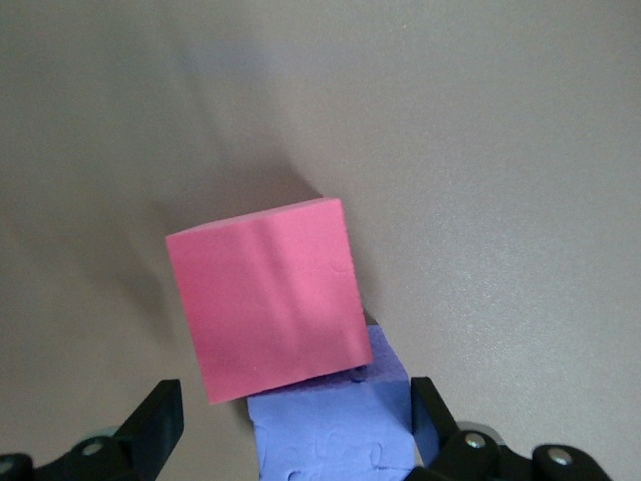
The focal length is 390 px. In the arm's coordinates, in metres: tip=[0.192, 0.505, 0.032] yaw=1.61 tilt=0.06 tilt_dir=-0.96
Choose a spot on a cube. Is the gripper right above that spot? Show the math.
Cube: at (265, 280)
Where the gripper would land: (297, 383)
Gap right in the image ≈ -0.007 m
Gap up in the image ≈ 0.051 m
Image right, in the arm's axes = (cos(yaw), sin(yaw)) = (cos(1.61), sin(1.61)) = (-0.039, 0.999)
Image up, in the arm's axes = (-sin(yaw), cos(yaw)) = (-0.999, -0.039)
Move = gap right × image right + gap up × image up = -0.007 × (-0.039, 0.999) + 0.051 × (-0.999, -0.039) = (-0.051, -0.009) m
Goal = tip + move = (0.192, 0.505) + (-0.051, -0.009) = (0.141, 0.496) m
Length of the move = √((-0.051)² + (-0.009)²) = 0.052 m
Lined up (within 0.02 m)? 0.052 ≥ 0.02, so no
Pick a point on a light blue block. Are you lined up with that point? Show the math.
Light blue block: at (337, 426)
Where the gripper would land: (297, 383)
Gap right in the image ≈ 0.017 m
Gap up in the image ≈ -0.004 m
Image right, in the arm's axes = (cos(yaw), sin(yaw)) = (cos(1.61), sin(1.61)) = (-0.039, 0.999)
Image up, in the arm's axes = (-sin(yaw), cos(yaw)) = (-0.999, -0.039)
Move = gap right × image right + gap up × image up = 0.017 × (-0.039, 0.999) + (-0.004) × (-0.999, -0.039) = (0.003, 0.017) m
Goal = tip + move = (0.192, 0.505) + (0.003, 0.017) = (0.195, 0.522) m
Length of the move = √(0.003² + 0.017²) = 0.017 m
Lined up (within 0.02 m)? 0.017 < 0.02, so yes
